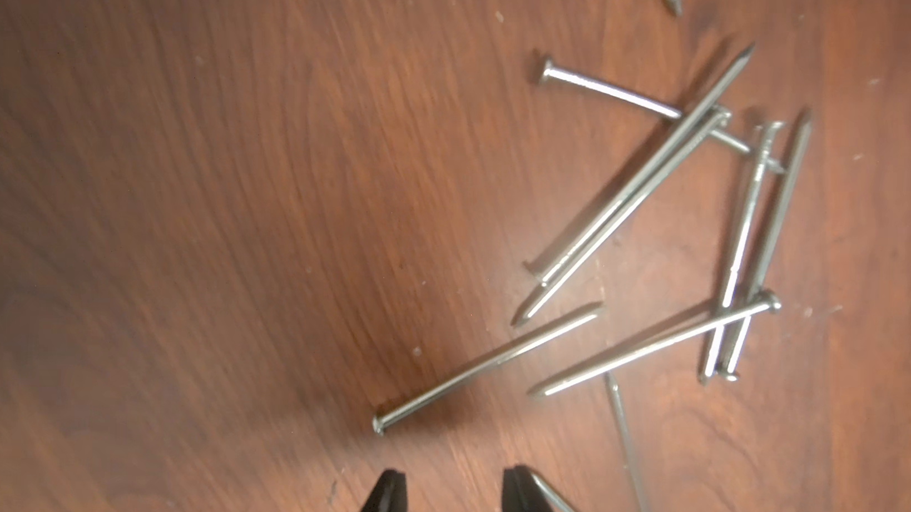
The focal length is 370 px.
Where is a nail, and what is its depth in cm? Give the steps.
Pixel: (597, 365)
Endpoints: (529, 391), (777, 297)
Span in pixels = √((777 − 529)² + (391 − 297)²) = 265 px
Actual span ≈ 7.9 cm
Depth = focal length × actual span ÷ span in pixels = 370 × 7.9 ÷ 265 = 11.0 cm
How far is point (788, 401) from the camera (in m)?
0.128
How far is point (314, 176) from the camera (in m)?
0.097
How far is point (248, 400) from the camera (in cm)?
11.1
